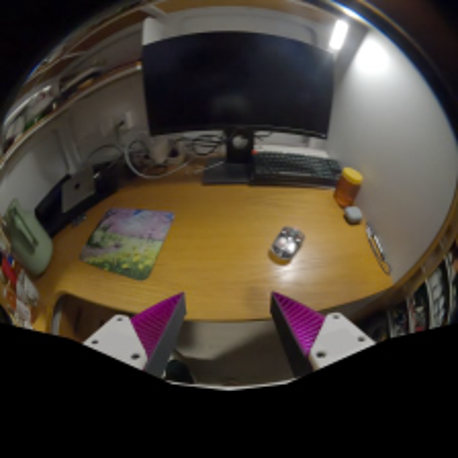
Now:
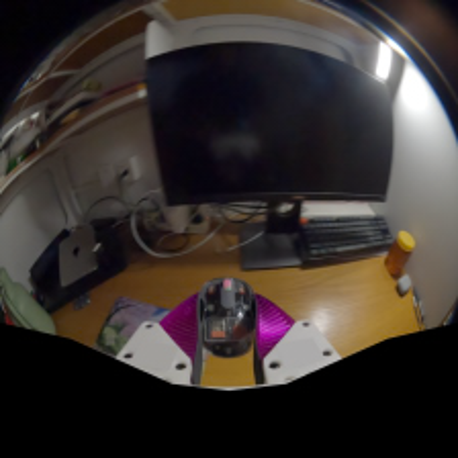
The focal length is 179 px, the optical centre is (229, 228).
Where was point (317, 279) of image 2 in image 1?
[262, 193]
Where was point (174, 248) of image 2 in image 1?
[155, 174]
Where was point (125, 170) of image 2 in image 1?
[122, 121]
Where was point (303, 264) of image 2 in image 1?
[250, 182]
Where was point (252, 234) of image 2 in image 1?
[214, 162]
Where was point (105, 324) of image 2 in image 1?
[95, 228]
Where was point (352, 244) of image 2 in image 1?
[296, 172]
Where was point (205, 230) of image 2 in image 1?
[180, 161]
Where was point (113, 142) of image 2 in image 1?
[113, 101]
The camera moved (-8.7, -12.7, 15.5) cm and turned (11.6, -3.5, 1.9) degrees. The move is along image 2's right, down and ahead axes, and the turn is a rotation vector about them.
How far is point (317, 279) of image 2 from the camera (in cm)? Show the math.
Match in image 1: (262, 193)
Lens distortion: too large to triangulate
Depth by eye: about 39.5 cm
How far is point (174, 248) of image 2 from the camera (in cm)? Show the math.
Match in image 1: (155, 174)
Lens distortion: too large to triangulate
Depth by eye: about 52.6 cm
